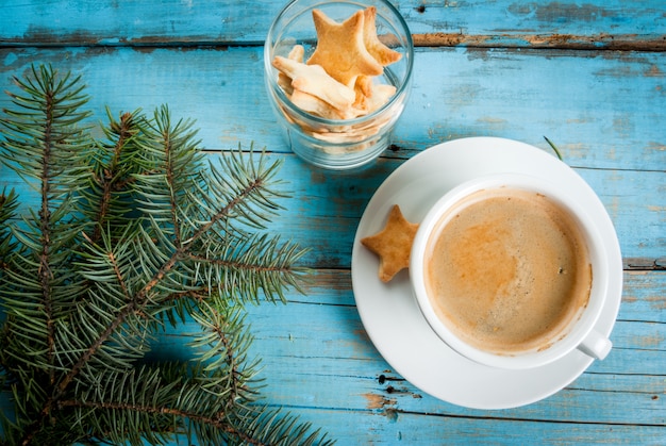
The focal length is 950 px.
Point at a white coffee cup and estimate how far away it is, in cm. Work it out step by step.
Position in the image: (561, 337)
Edge pixels: (431, 208), (608, 352)
Size in pixels = sqrt((608 - 431)**2 + (352 - 208)**2) = 228 px
Physical size ~ 12.0 cm
Depth = focal length * physical size / size in pixels = 950 * 12.0 / 228 = 50.0 cm
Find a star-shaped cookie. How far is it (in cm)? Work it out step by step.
Position in the image: (343, 48)
Edge pixels: (317, 10), (360, 75)
Size in pixels = sqrt((360 - 317)**2 + (75 - 10)**2) = 78 px
Physical size ~ 4.1 cm
Depth = focal length * physical size / size in pixels = 950 * 4.1 / 78 = 49.9 cm
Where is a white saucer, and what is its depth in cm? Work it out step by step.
Position in the image: (402, 308)
Edge pixels: (460, 403), (468, 139)
Size in pixels = sqrt((468 - 460)**2 + (403 - 139)**2) = 264 px
Physical size ~ 15.2 cm
Depth = focal length * physical size / size in pixels = 950 * 15.2 / 264 = 54.7 cm
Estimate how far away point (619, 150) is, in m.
0.591
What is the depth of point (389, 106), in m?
0.511
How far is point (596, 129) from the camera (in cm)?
59.1
